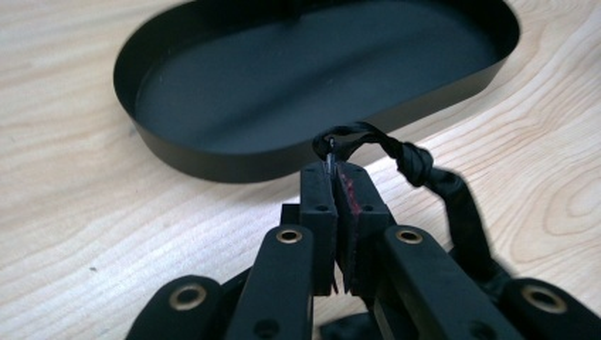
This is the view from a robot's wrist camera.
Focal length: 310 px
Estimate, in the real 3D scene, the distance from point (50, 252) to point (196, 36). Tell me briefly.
The estimated distance from point (196, 36) to point (50, 252) is 7.0 inches.
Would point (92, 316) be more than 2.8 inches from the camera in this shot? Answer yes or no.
yes
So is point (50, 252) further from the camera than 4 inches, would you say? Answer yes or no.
yes
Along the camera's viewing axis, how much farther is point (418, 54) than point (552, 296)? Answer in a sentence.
Relative to the camera, point (418, 54) is deeper than point (552, 296) by 7.6 inches.
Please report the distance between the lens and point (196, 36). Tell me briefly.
Along the camera's viewing axis, point (196, 36) is 9.5 inches out.
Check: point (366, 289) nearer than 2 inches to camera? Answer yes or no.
no
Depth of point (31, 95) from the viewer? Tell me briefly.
Along the camera's viewing axis, point (31, 95) is 8.2 inches out.
